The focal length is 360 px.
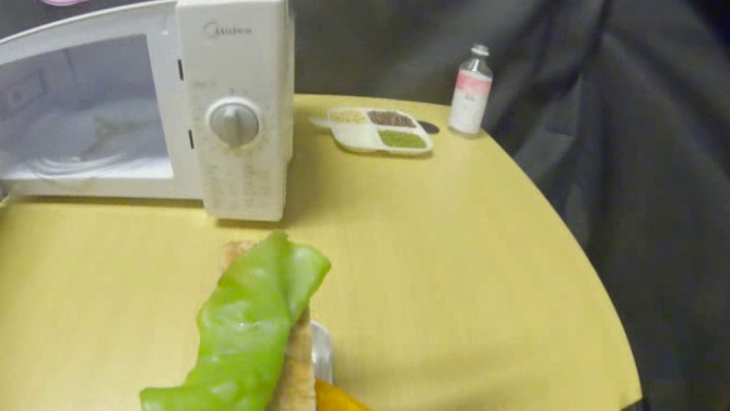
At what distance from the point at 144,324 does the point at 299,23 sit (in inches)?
25.17

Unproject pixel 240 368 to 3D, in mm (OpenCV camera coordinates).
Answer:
(-32, 52, 83)

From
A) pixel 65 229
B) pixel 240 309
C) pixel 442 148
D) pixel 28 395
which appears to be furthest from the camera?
pixel 442 148

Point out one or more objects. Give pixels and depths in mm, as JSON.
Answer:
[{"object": "sandwich", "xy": [252, 373], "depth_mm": 83}]

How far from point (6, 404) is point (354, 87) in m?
0.822

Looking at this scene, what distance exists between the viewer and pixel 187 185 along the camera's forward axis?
35.1 cm

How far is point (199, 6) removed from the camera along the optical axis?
20.7 centimetres

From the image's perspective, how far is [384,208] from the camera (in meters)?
0.436

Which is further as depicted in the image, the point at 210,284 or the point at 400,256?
the point at 400,256

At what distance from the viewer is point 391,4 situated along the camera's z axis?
586mm

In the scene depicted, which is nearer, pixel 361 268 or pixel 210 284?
pixel 210 284

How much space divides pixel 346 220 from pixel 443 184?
0.180 m

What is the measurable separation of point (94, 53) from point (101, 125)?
0.398ft

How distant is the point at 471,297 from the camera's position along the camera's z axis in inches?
13.58

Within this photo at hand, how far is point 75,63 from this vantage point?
0.266 meters

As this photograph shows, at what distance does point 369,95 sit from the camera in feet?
2.430

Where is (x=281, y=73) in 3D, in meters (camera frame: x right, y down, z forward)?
(-0.060, -0.123, 0.260)

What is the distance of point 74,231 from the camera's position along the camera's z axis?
1.001 ft
